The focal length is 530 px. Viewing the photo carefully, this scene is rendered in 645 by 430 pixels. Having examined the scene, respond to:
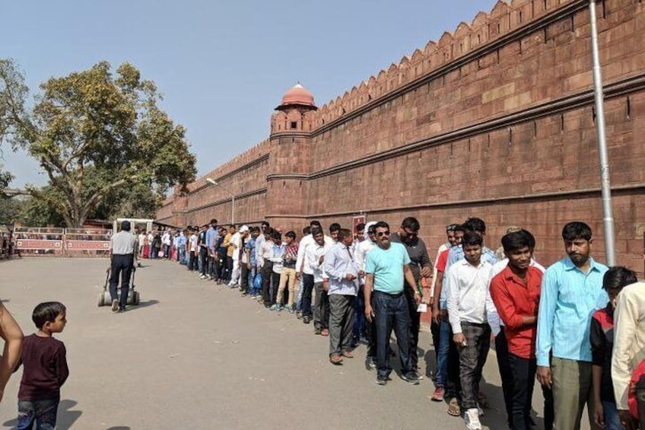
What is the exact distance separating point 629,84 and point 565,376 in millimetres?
7705

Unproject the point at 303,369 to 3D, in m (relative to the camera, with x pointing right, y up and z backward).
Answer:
(-0.19, -1.49, -5.13)

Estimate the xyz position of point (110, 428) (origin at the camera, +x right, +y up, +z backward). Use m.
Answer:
(-1.40, -1.41, -3.51)

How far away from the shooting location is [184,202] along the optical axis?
56.4m

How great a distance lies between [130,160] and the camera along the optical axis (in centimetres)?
2909

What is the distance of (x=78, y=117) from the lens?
1064 inches

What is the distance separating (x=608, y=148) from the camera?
912 centimetres

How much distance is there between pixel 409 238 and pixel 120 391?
300 centimetres

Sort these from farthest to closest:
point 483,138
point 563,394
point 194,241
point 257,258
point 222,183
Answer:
point 222,183 > point 194,241 > point 483,138 > point 257,258 > point 563,394

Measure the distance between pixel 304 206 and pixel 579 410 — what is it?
2081 cm

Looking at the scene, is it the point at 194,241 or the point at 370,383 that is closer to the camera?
the point at 370,383

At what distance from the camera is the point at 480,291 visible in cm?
381

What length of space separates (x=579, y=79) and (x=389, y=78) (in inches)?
309

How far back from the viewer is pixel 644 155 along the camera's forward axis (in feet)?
28.2

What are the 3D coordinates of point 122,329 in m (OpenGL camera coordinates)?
(-2.60, -1.49, -6.87)

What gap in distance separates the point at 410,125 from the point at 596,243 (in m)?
7.65

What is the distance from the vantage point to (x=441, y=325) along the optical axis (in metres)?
4.31

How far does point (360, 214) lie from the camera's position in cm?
1839

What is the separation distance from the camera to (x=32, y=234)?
23.2 metres

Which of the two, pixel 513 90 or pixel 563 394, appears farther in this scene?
pixel 513 90

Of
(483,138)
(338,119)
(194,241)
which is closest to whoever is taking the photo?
(483,138)

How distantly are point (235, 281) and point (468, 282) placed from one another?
918 cm

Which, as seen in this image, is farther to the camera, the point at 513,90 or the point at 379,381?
the point at 513,90
